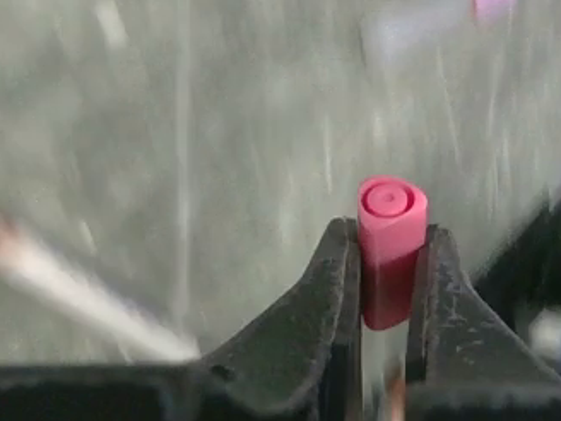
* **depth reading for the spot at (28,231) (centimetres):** 24.1
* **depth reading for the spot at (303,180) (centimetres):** 32.0
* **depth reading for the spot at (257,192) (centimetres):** 30.3
